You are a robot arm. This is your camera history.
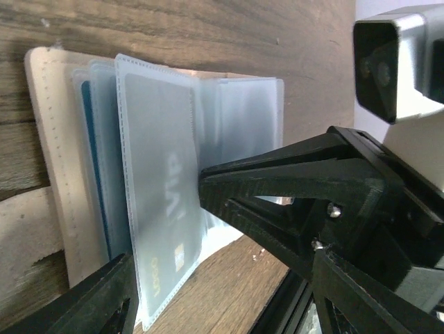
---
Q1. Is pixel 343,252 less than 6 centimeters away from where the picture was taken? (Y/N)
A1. N

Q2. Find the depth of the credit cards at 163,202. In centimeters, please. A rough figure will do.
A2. 11 centimeters

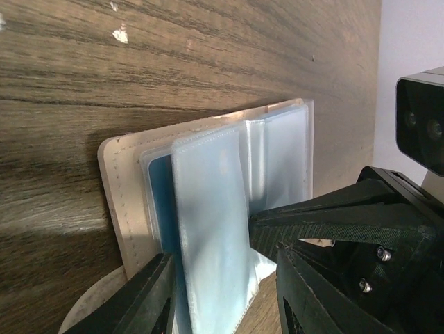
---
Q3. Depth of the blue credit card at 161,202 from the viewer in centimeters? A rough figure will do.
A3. 9 centimeters

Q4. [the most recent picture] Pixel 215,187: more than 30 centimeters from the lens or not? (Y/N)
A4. N

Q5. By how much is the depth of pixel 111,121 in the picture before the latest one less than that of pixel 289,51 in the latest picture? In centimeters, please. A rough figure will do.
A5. 10 centimeters

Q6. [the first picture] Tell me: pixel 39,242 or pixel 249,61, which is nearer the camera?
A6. Pixel 39,242

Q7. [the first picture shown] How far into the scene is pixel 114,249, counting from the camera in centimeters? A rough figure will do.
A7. 10 centimeters

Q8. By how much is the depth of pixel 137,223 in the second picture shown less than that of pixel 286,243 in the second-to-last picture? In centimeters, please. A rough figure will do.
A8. 5 centimeters

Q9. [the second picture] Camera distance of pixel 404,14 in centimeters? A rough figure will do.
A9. 56 centimeters

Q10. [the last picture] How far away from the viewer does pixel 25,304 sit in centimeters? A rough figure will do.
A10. 7 centimeters

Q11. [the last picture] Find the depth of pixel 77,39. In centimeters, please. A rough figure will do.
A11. 7 centimeters

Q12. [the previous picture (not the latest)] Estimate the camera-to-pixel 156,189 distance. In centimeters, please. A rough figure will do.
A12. 10 centimeters

